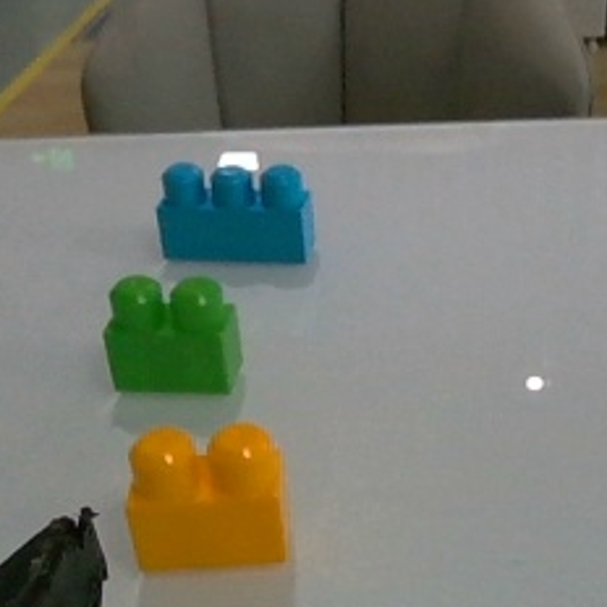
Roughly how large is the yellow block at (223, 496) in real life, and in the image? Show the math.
True span ≈ 6.5 cm
Edges: (126, 503), (285, 492)
Span in pixels = √((285 - 126)² + (503 - 492)²) = 159 px
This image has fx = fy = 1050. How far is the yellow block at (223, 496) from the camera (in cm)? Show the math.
Depth = focal length · true span / span in pixels = 1050 · 6.5 / 159 = 42.9 cm
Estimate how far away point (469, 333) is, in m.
0.604
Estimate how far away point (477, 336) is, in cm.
60.1
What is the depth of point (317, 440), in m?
0.520
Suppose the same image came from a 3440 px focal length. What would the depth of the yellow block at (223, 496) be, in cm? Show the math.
Depth = focal length · true span / span in pixels = 3440 · 6.5 / 159 = 140.6 cm
